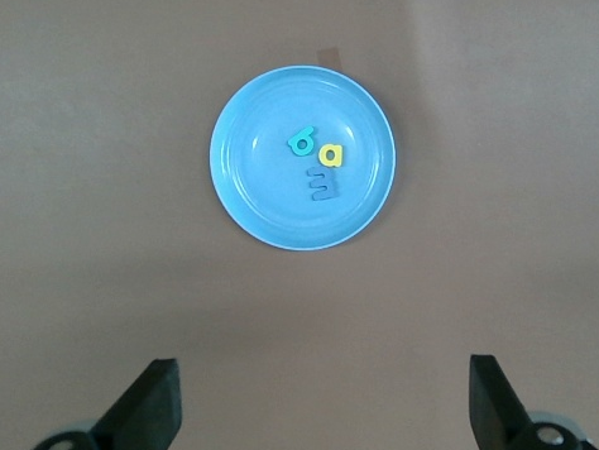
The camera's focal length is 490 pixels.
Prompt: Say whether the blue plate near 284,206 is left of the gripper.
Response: yes

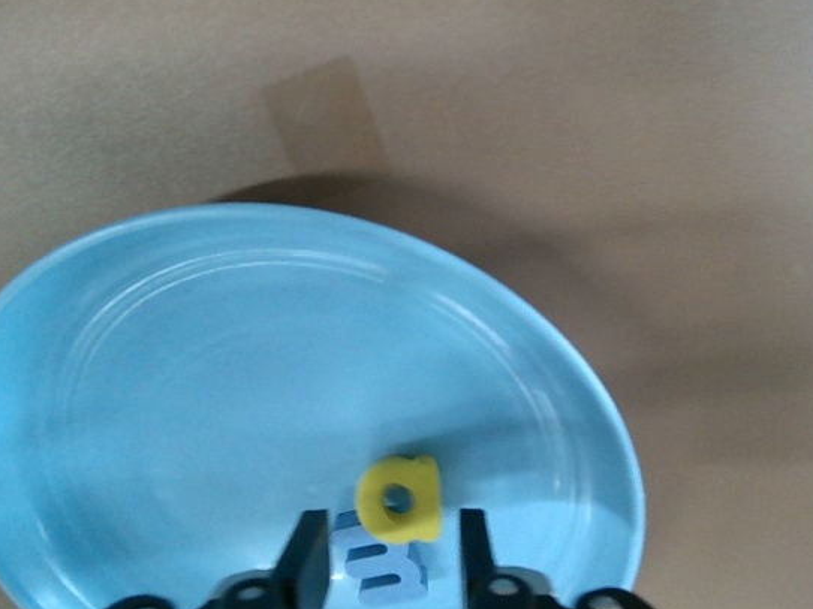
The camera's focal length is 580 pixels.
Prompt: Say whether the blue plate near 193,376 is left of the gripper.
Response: yes

